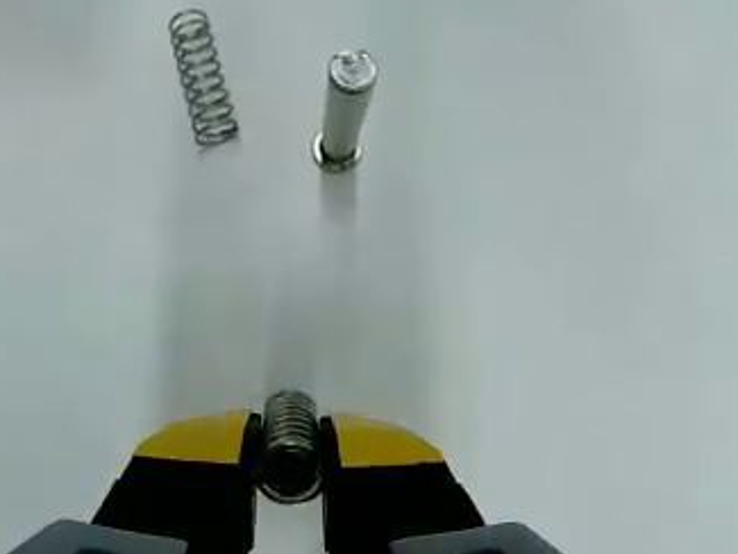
Question: what is distance of the upright spring near [289, 462] to the camera
Give it in centimetres. A rough figure will do. Write numbers in words.
Answer: Eleven centimetres

Question: If you stretched a string from the upright spring near [289, 462] straight to the surface at [334, 32], how long would it be? Give it in centimetres. A rough figure will do. Write numbers in words.
Answer: Fifteen centimetres

Question: Give me the range from the camera to the surface at [641, 250]. Give it in centimetres. A rough figure will do. Write numbers in words.
Answer: Eighteen centimetres

